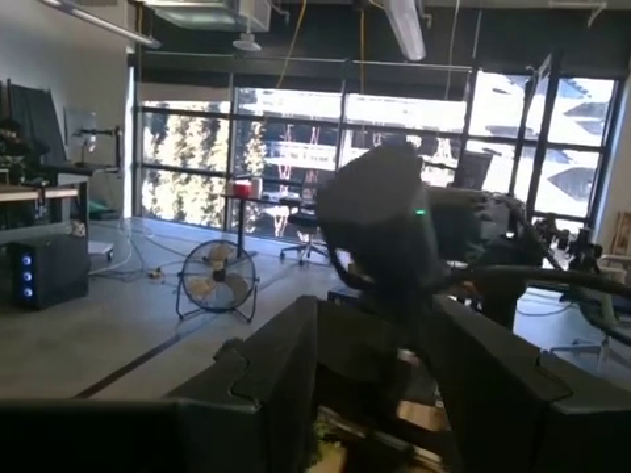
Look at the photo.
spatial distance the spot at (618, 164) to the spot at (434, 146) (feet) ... 5.7
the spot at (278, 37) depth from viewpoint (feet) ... 15.6
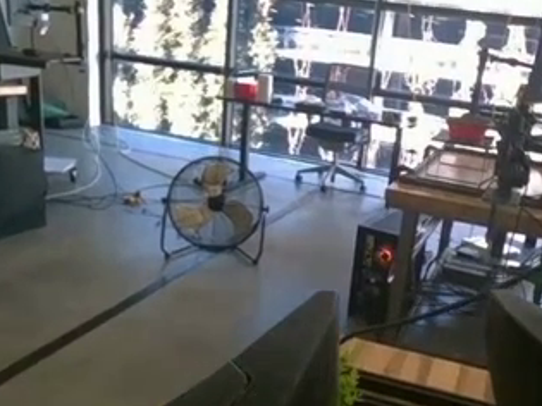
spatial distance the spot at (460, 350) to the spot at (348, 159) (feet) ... 8.8
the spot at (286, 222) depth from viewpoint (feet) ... 13.2
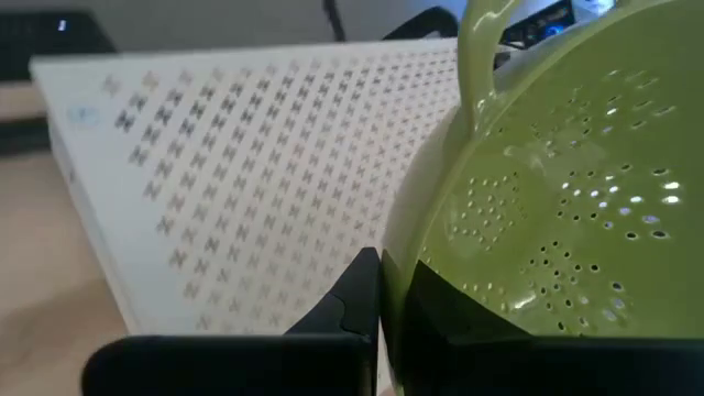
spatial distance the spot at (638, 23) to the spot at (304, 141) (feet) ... 0.5
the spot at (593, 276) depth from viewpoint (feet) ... 0.5
